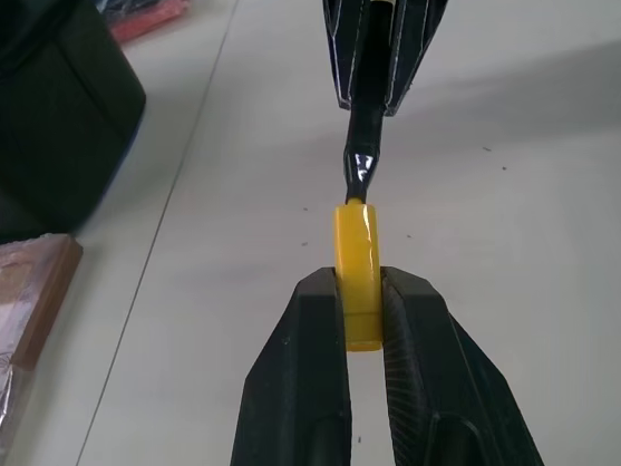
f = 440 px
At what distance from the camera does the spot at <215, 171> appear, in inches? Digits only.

12.5

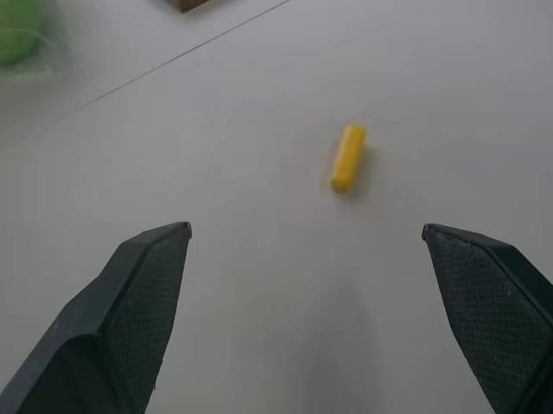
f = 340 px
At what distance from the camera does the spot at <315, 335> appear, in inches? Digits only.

4.9

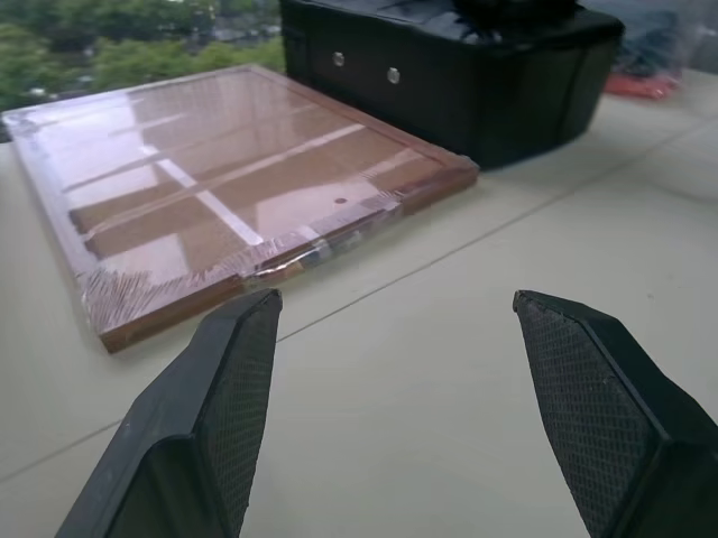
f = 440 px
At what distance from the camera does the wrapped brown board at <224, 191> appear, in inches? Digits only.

13.5

